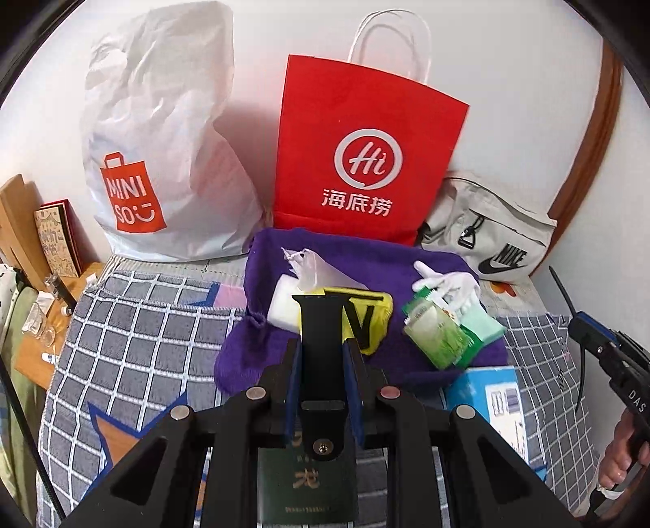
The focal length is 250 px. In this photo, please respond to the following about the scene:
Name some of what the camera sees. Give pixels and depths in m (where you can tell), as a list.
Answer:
- checked bedspread (142, 325): 0.244 m
- clear plastic bag (320, 272)
- white block (280, 304): 0.247 m
- blue tissue pack (492, 398): 0.200 m
- white Miniso bag (162, 162): 0.180 m
- short black watch strap (320, 325): 0.129 m

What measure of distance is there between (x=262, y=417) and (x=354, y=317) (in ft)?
0.638

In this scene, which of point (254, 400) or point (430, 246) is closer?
point (254, 400)

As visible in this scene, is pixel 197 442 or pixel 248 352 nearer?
pixel 197 442

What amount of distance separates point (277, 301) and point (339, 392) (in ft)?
0.488

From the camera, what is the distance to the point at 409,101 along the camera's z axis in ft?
0.721

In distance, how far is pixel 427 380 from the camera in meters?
0.234

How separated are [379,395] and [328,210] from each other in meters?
0.297

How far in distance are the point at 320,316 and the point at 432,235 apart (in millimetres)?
355

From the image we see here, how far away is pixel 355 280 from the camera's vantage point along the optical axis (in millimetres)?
352

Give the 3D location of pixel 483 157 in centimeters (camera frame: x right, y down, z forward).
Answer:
(32.8, -25.2, 37.9)

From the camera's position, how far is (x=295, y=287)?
253mm

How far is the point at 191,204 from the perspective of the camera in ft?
0.745

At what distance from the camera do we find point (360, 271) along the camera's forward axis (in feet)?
1.185

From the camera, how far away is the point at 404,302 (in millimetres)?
340

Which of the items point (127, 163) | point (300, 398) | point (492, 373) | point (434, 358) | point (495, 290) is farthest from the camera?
point (495, 290)

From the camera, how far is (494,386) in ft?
0.685

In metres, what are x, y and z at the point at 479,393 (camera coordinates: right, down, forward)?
(0.166, 0.117, 0.204)
